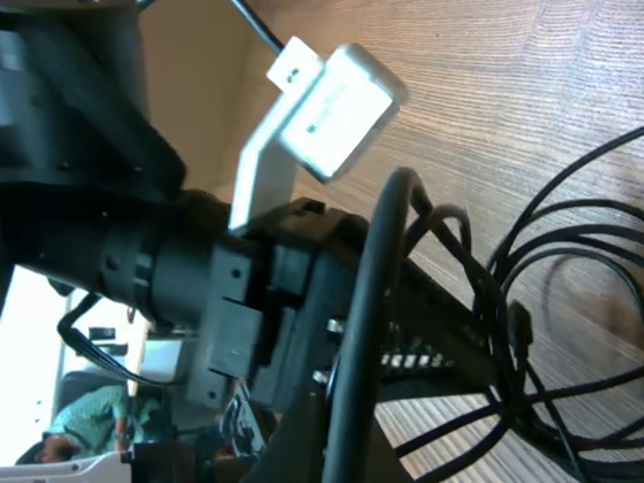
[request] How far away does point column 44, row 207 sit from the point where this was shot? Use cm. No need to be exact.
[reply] 17 centimeters
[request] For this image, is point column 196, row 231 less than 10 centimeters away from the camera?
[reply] nope
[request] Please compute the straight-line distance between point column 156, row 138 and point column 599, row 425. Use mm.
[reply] 235 millimeters
